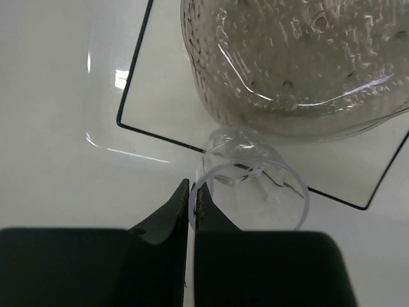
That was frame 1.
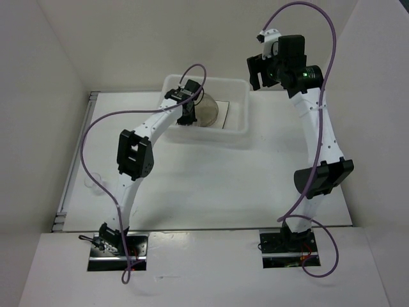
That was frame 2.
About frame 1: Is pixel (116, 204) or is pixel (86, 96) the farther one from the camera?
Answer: Looks like pixel (116, 204).
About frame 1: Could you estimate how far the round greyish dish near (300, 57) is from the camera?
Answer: Its depth is about 17.2 cm.
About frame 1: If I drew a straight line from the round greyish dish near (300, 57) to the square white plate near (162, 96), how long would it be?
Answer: Straight line: 10.2 cm.
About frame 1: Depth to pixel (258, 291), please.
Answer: That's 2.9 cm.
